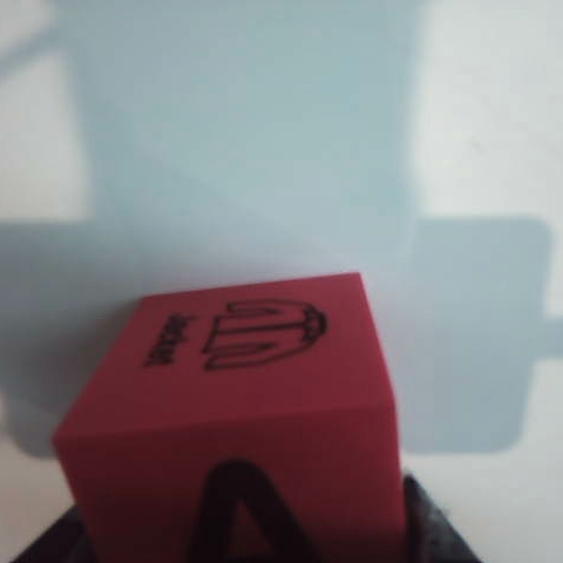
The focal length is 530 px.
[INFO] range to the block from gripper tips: 1in
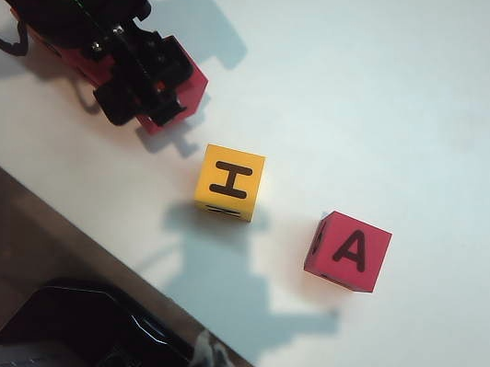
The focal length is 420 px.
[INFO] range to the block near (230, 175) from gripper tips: 10in
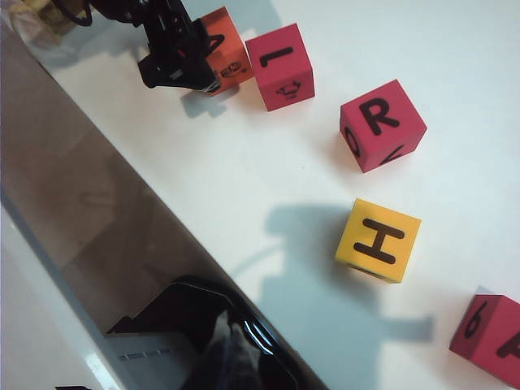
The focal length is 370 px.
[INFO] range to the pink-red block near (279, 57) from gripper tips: 11in
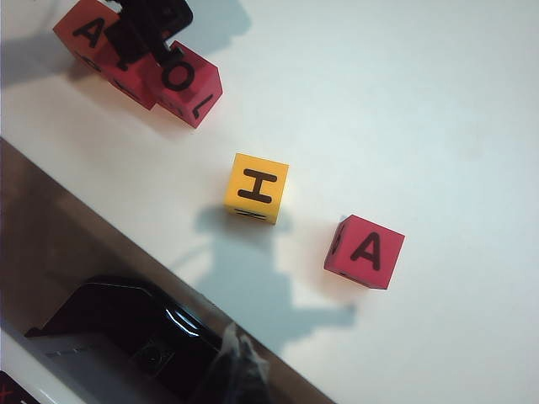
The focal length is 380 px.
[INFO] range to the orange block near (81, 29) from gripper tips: 15in
